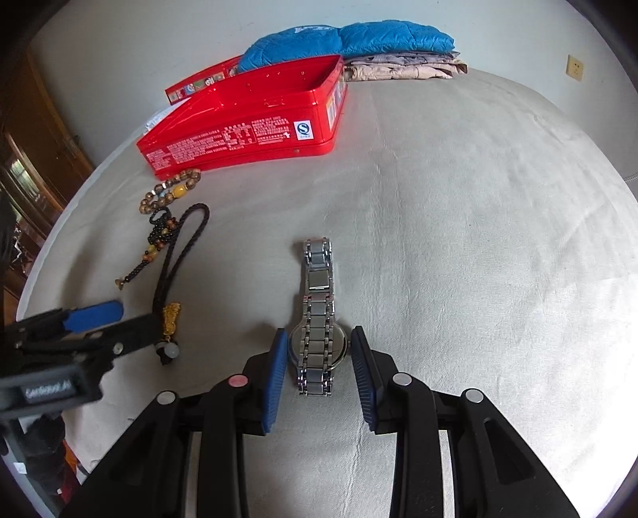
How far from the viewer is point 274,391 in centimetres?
8.0

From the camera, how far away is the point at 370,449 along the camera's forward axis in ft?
0.307

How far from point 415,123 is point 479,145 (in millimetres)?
79

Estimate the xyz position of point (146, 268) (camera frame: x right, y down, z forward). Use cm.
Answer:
(-15.5, -0.3, 18.2)

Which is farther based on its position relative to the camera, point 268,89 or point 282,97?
point 268,89

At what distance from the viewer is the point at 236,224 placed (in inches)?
7.32

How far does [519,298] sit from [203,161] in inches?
12.62

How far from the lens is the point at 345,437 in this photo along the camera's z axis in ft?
0.324

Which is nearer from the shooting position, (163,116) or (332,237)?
(332,237)

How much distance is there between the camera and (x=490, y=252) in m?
0.135

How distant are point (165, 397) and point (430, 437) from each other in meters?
0.083

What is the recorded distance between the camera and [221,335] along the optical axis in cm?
13.8

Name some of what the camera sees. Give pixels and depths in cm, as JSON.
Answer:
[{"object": "steel watch", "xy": [319, 314], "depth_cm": 12.8}]

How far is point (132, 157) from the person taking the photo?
39.7 centimetres

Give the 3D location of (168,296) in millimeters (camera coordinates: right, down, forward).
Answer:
(-115, 19, 161)

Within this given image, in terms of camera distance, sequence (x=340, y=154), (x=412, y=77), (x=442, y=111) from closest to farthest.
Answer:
(x=340, y=154), (x=442, y=111), (x=412, y=77)

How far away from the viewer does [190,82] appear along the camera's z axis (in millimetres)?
453

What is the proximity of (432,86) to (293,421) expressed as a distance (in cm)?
50.8
